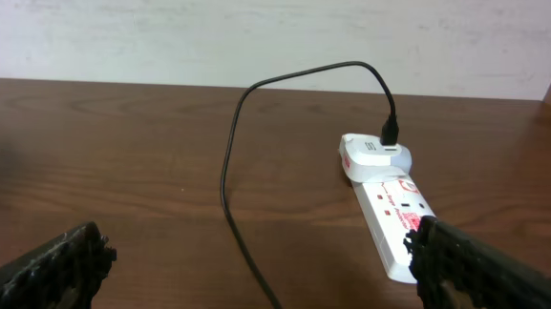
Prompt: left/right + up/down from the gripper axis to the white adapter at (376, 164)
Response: 13.0 cm right, 9.2 cm down

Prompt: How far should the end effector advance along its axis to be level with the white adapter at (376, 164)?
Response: 21.3 cm

